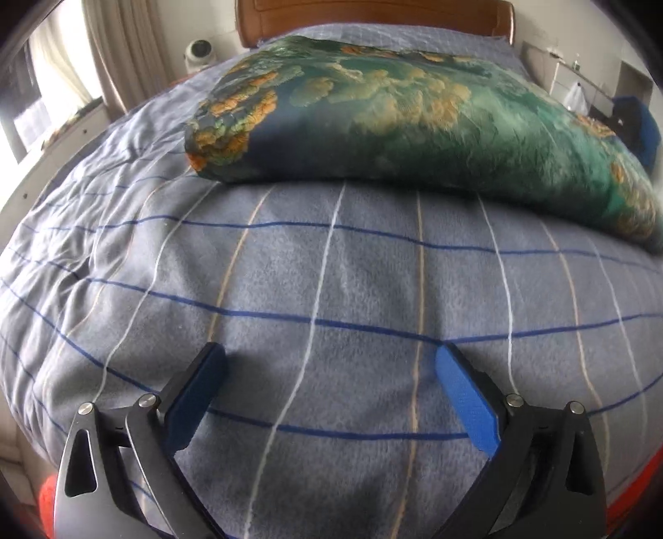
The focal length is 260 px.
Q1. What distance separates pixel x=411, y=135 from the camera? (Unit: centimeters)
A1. 12.2 cm or so.

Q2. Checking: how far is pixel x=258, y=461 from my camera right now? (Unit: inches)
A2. Pixel x=258, y=461 sits about 3.0 in away.

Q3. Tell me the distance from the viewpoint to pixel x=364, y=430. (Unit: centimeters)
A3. 8.2 cm, roughly.

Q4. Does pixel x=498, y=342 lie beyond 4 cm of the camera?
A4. yes

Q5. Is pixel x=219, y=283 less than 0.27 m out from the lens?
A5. yes

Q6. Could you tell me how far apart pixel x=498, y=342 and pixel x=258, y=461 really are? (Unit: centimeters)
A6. It comes to 11.5 cm.

